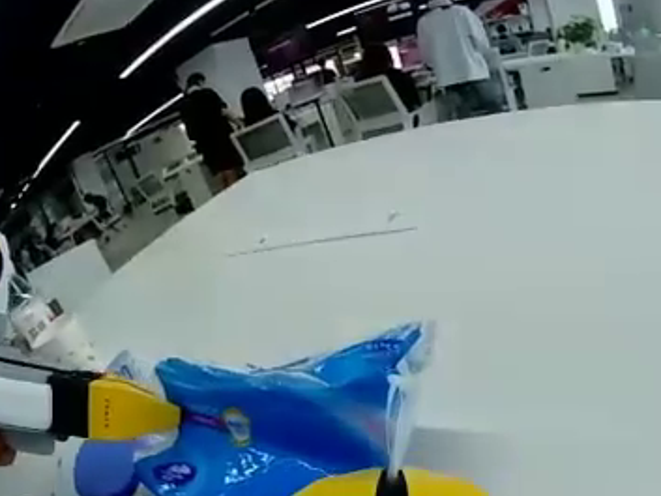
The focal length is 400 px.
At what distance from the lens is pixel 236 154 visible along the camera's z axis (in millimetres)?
3493

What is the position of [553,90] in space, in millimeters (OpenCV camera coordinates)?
(1587, -1229, 2423)

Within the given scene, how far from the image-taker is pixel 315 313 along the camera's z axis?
33.2 centimetres

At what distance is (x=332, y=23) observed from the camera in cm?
516.7

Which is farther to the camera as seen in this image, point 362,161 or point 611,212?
point 362,161

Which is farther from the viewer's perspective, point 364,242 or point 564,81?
point 564,81

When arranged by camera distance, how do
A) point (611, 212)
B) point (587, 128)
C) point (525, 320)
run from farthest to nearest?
point (587, 128)
point (611, 212)
point (525, 320)

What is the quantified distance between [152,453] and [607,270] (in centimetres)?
30.6

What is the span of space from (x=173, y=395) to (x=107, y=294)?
64.3cm

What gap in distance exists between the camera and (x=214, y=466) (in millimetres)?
140

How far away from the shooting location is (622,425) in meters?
0.13

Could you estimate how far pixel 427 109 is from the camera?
8.962 feet

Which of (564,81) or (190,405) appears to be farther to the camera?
(564,81)

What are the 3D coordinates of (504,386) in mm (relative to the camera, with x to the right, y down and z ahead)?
(92, 74, 187)

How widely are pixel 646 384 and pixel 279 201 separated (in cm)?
66.8

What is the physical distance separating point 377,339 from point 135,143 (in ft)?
20.26

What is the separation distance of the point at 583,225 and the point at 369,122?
8.727 feet

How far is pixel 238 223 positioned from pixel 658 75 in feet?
6.50

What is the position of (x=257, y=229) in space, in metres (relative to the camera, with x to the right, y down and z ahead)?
(-0.118, -0.032, 0.631)

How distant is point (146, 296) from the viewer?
22.38 inches

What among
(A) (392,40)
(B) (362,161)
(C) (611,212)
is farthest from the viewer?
(A) (392,40)

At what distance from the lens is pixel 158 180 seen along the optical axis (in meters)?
4.88

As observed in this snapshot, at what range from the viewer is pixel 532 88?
248.8 centimetres
